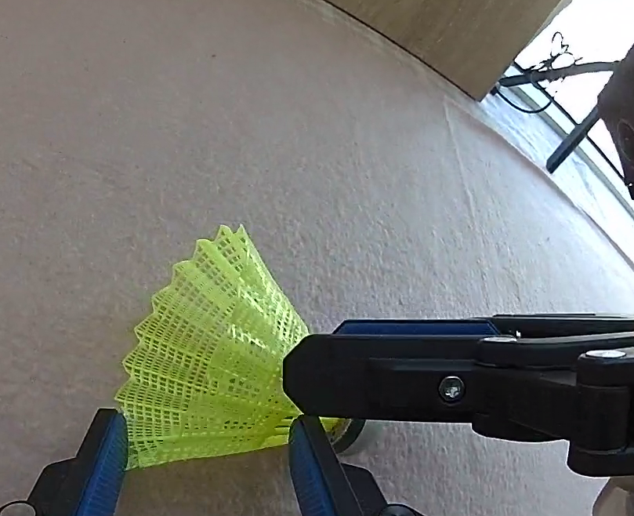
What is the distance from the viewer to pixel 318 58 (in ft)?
0.984

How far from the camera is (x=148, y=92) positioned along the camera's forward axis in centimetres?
19.4

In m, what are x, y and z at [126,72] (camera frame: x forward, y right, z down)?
(0.193, -0.081, -0.085)

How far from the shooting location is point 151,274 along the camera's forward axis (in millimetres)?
150

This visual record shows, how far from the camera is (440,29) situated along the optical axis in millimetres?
399

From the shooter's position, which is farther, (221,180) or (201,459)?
(221,180)

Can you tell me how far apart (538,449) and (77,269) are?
24.3 centimetres

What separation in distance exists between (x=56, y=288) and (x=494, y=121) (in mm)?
445

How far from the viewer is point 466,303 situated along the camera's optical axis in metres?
0.249

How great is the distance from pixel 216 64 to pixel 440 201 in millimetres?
151

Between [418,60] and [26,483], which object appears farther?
[418,60]

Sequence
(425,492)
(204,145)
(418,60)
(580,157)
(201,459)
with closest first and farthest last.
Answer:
(201,459) < (425,492) < (204,145) < (418,60) < (580,157)

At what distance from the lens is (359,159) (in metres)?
0.257

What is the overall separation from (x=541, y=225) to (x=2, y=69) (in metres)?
0.393

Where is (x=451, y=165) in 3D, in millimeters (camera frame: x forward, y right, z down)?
(325, 95, -64)

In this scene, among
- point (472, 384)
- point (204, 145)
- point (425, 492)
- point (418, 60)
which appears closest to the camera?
point (472, 384)

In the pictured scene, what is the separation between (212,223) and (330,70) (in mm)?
172

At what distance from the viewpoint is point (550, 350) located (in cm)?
8.5

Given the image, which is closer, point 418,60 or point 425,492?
point 425,492

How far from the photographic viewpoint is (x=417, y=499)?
6.61 inches

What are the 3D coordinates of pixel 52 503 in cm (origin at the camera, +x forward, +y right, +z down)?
(6.6, -4.4, 4.2)

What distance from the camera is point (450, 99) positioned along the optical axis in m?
0.404

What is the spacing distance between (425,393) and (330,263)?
0.108 metres
